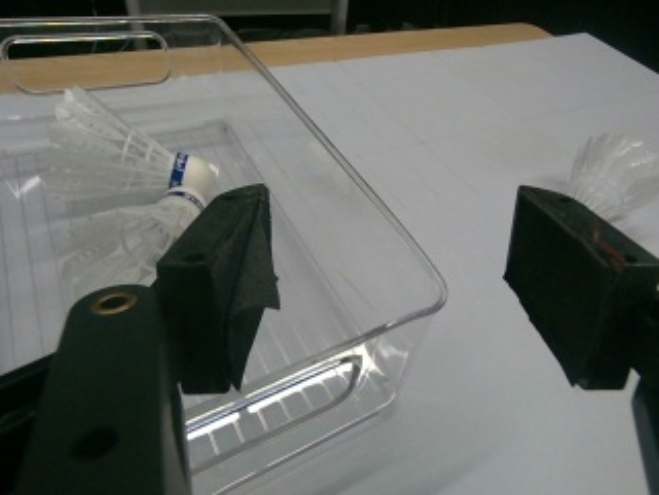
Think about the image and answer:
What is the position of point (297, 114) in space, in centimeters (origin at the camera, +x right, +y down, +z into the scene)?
(-1.5, -6.6, 22.4)

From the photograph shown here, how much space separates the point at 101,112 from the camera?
0.798ft

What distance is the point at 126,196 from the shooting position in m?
0.281

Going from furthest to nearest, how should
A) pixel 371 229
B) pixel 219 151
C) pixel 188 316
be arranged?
pixel 219 151, pixel 371 229, pixel 188 316

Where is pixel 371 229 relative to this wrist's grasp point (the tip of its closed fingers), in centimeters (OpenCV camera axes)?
(0.4, -0.3, 8.2)

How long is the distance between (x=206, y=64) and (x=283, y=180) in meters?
0.101

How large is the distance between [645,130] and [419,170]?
0.887 feet

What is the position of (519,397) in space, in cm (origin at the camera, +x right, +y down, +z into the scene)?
(9.2, 7.2, 20.8)

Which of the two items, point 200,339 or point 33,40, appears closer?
point 200,339

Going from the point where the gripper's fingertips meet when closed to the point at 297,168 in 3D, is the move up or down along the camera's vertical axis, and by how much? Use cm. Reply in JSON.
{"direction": "up", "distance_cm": 4.0}

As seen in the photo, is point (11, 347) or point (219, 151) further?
point (219, 151)

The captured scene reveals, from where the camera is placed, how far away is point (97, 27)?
10.76 inches

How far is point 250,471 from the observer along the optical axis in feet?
0.543

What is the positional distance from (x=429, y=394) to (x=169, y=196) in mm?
162

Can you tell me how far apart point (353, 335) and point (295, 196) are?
0.355ft

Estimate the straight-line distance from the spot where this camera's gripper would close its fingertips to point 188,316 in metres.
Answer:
0.050

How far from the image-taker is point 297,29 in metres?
1.957

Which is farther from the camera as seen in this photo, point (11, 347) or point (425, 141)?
point (425, 141)

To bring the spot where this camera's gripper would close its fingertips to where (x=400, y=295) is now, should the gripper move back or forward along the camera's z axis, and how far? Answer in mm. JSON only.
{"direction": "forward", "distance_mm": 72}

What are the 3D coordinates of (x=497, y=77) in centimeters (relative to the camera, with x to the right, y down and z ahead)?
(18.2, -18.4, 46.7)

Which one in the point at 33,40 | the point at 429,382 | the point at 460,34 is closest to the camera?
the point at 429,382

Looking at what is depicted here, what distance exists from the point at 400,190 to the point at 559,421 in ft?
0.576

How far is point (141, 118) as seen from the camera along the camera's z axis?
0.344 meters

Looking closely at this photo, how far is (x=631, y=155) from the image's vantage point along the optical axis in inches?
10.96

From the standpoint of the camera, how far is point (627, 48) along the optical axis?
24.73 inches

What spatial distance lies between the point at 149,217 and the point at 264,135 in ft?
0.325

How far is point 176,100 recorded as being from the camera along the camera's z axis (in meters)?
0.366
